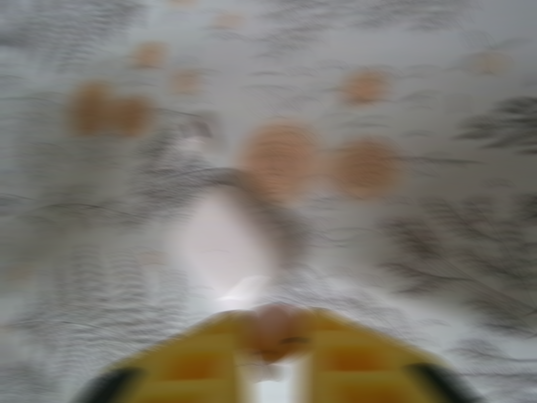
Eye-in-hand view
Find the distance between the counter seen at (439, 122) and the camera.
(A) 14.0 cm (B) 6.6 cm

A

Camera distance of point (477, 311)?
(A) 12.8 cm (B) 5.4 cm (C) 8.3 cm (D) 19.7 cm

A

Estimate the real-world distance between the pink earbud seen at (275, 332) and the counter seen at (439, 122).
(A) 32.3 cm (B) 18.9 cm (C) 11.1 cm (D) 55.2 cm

C

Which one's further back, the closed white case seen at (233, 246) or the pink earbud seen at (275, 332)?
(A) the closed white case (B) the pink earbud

A

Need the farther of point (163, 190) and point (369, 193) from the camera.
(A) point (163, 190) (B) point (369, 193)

A

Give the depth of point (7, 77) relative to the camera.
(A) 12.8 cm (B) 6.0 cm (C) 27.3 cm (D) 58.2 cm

C

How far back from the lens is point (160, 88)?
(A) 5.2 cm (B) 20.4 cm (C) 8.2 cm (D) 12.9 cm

B

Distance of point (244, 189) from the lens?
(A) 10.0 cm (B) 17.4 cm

B

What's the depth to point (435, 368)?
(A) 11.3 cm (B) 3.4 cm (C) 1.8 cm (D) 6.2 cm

D

